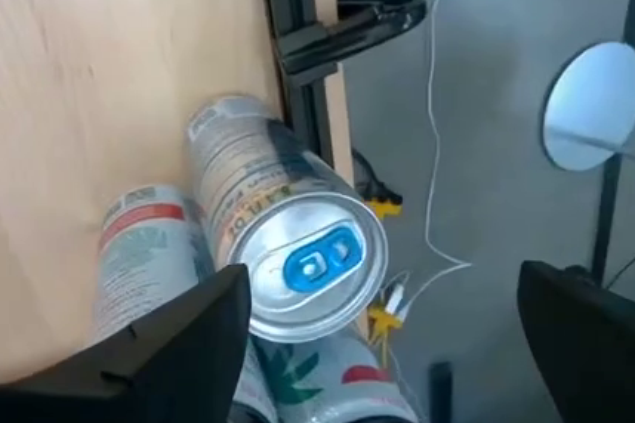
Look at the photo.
the silver-topped can at (292, 225) width estimate ... 4.7 cm
camera depth of the silver-topped can at (292, 225) ... 14.3 cm
